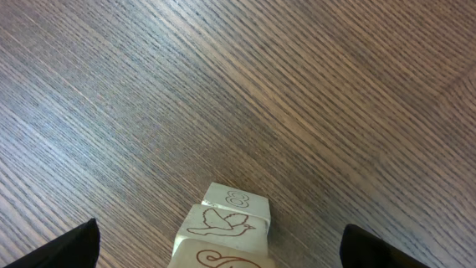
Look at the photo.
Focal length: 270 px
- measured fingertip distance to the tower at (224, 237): 0.6 centimetres
